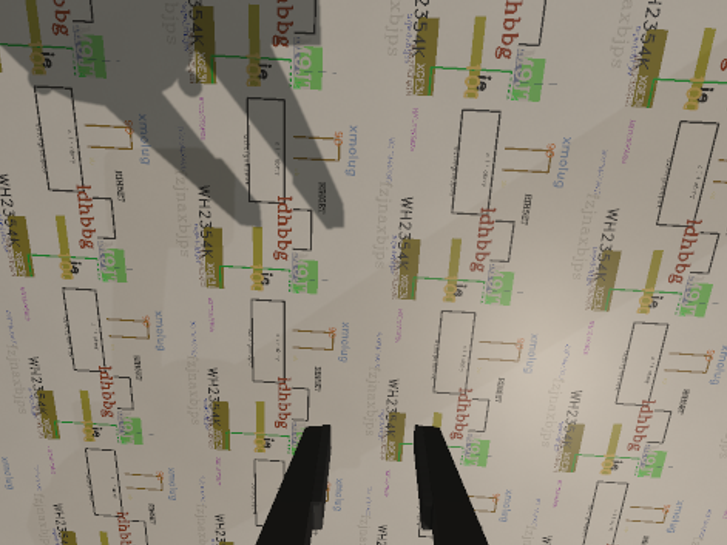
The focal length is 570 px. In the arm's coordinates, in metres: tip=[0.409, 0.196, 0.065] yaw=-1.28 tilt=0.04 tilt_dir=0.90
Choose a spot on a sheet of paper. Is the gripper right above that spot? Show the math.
Sheet of paper: at (369, 280)
Going straight down, the gripper lands at: (377, 324)
Offset right in the image ≈ -0.003 m
Offset up in the image ≈ 0.015 m
Image right, in the arm's axes = (cos(yaw), sin(yaw)) = (cos(-1.28), sin(-1.28)) = (0.287, -0.958)
Image up, in the arm's axes = (-sin(yaw), cos(yaw)) = (0.958, 0.287)
Move = offset right × image right + offset up × image up = -0.003 × (0.287, -0.958) + 0.015 × (0.958, 0.287) = (0.014, 0.007) m
Target = tip + move = (0.409, 0.196) + (0.014, 0.007) = (0.423, 0.203) m
Length of the move = √(0.014² + 0.007²) = 0.016 m
Lined up (within 0.02 m)? 0.016 < 0.02, so yes
